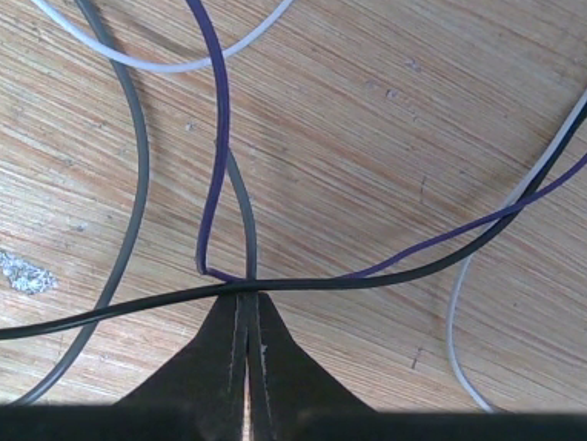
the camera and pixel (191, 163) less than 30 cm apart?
yes

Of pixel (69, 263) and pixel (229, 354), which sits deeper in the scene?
pixel (69, 263)

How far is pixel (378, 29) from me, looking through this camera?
15.4 cm

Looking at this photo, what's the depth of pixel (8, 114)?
14.1 cm

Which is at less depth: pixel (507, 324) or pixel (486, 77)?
pixel (486, 77)

